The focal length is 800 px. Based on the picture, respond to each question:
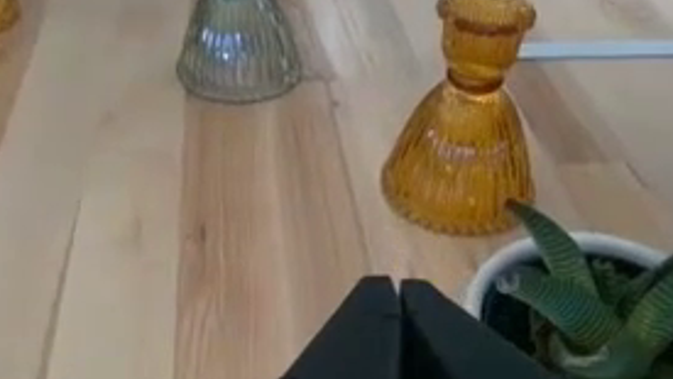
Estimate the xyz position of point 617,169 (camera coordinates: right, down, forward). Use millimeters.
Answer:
(133, -9, 378)

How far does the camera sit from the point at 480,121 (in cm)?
32.9

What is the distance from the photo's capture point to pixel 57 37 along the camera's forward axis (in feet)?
1.493

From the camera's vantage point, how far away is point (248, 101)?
0.410m

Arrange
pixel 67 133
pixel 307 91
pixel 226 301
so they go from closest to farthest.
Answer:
pixel 226 301, pixel 67 133, pixel 307 91

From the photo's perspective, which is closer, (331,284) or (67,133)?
(331,284)

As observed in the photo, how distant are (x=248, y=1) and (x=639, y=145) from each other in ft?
0.687

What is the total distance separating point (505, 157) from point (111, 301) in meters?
0.170

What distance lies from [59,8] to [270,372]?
0.312m

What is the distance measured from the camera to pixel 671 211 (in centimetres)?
35.7

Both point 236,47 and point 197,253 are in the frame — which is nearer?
point 197,253

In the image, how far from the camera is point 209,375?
0.274 metres

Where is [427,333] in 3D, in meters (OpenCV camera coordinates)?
(0.010, 0.016, 0.086)

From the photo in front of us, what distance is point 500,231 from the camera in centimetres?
33.9

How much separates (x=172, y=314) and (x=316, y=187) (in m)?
0.095

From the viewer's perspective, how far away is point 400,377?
0.269 feet

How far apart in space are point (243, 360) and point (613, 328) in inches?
5.44

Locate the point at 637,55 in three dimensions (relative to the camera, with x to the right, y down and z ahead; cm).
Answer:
(17.7, -7.9, 46.7)

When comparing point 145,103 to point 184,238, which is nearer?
point 184,238

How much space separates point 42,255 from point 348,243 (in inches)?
4.86

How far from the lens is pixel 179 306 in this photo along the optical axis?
0.298 metres

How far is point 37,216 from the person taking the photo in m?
0.334

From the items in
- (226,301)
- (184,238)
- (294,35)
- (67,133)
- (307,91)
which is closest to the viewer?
(226,301)
